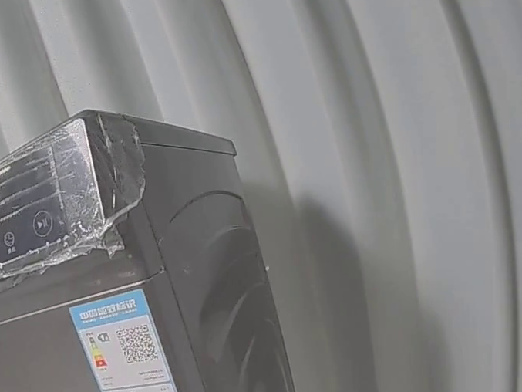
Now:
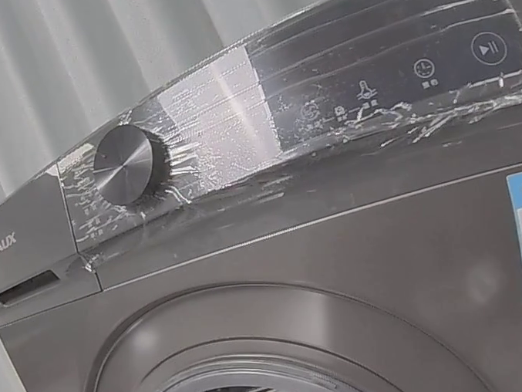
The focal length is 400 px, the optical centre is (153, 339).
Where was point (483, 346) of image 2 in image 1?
out of view
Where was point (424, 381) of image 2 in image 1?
out of view
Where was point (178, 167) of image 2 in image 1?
out of view
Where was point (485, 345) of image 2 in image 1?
out of view
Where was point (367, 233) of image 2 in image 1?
[4, 340]
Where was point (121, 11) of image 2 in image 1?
out of view
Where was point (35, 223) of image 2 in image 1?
out of view
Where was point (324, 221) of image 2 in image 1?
out of view
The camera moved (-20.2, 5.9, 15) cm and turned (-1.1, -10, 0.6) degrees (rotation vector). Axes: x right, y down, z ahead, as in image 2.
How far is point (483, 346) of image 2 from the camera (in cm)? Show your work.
Match in image 1: out of view, so can't triangulate
Depth: about 20.7 cm
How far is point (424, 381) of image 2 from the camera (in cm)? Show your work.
Match in image 1: out of view, so can't triangulate
Depth: about 24.3 cm
